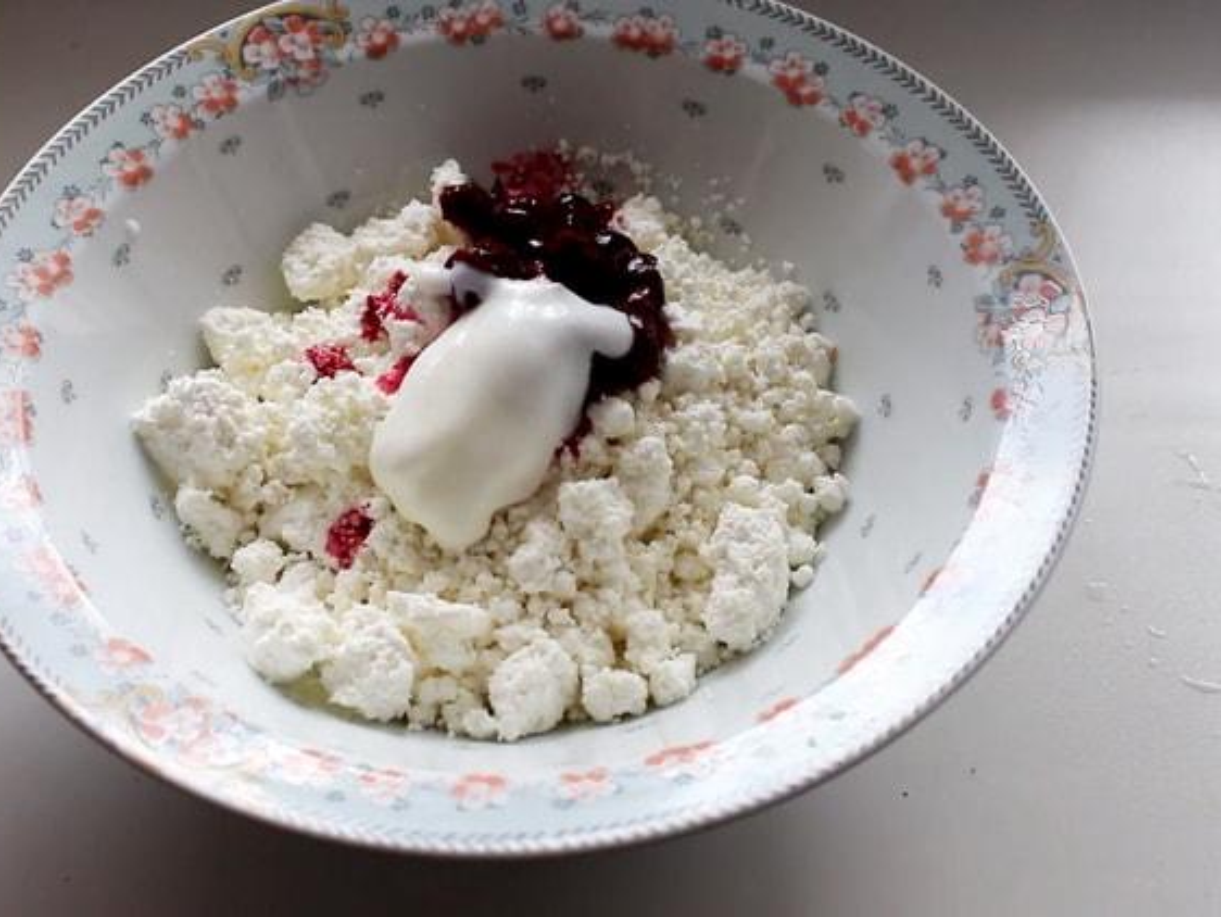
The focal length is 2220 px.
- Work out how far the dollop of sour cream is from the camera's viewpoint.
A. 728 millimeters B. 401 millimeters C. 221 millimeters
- B.
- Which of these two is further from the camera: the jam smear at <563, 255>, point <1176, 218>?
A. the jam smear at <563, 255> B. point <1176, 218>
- B.
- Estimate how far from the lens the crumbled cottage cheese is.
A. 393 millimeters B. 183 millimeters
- A.
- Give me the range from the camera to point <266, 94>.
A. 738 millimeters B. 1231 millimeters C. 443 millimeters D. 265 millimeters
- C.
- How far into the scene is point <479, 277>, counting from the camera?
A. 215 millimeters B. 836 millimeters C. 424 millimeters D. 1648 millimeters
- C.
